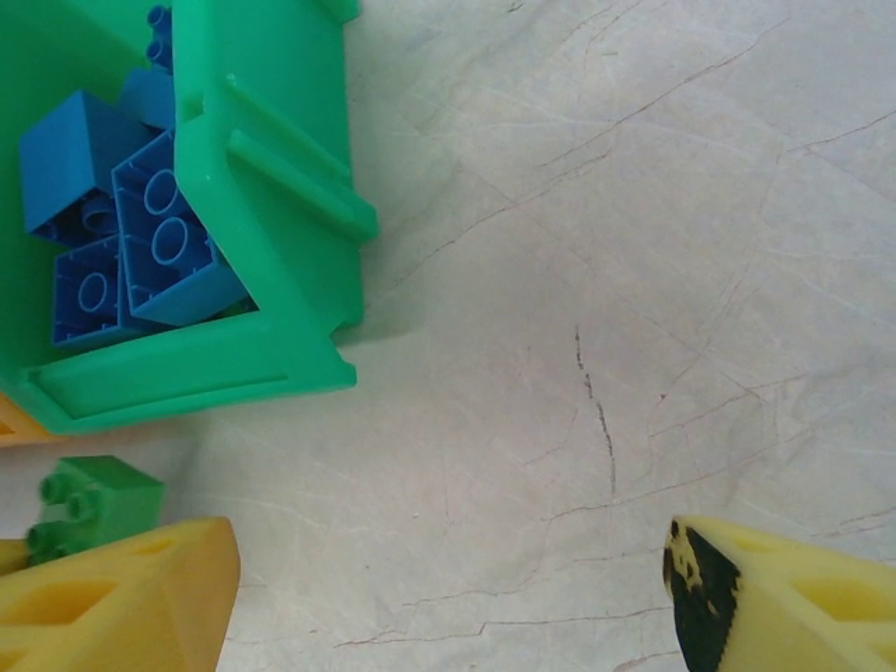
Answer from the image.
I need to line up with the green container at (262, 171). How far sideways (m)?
Close to 0.04 m to the left.
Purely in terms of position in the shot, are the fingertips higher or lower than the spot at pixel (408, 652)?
In the shot, the fingertips appear higher than the spot at pixel (408, 652).
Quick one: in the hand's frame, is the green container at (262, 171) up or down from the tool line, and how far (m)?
Shift 0.05 m up.
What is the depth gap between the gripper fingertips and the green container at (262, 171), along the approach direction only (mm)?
I'd say 67 mm.
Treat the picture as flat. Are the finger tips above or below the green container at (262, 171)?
The finger tips appear below the green container at (262, 171) in the picture.
